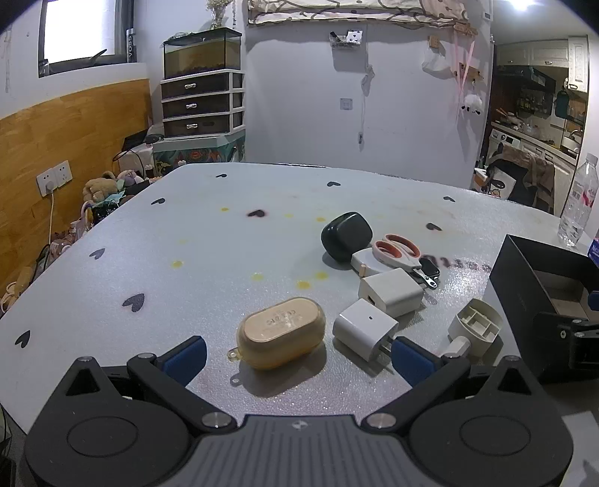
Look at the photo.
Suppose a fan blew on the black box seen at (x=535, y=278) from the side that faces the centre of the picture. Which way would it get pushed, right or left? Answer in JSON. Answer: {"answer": "right"}
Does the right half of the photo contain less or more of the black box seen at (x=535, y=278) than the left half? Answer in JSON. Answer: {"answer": "more"}
